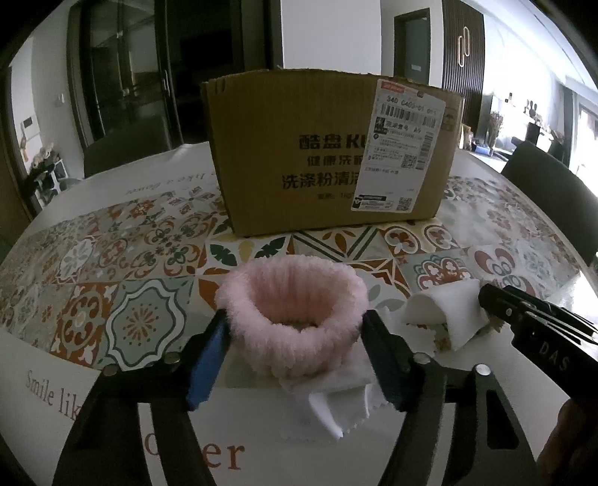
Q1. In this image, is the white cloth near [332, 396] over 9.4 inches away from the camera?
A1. Nope

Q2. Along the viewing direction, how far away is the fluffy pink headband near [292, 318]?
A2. Roughly 14 centimetres

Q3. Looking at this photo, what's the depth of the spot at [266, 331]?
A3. Roughly 10 centimetres

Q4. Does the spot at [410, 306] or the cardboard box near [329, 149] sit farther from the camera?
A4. The cardboard box near [329, 149]

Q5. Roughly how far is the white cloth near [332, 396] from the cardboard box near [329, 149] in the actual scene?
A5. Roughly 17 centimetres

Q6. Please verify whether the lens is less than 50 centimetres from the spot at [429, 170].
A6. Yep

